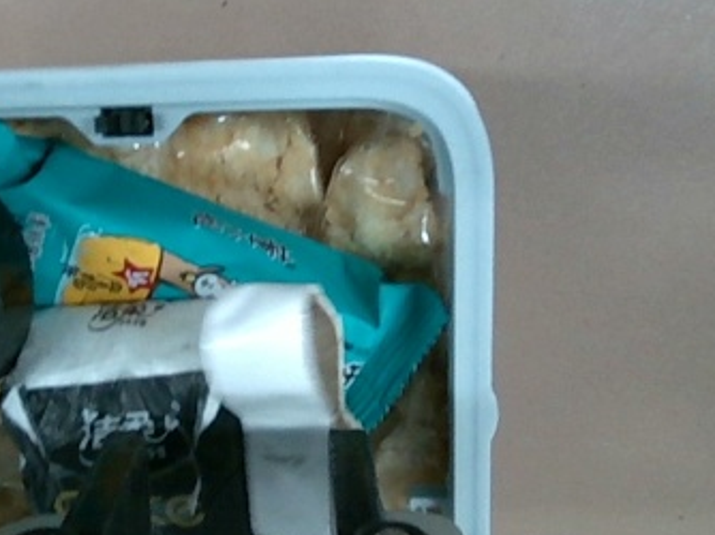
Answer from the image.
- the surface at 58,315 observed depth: 7.1 inches
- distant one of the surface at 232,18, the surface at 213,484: the surface at 232,18
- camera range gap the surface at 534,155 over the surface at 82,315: 4.2 inches
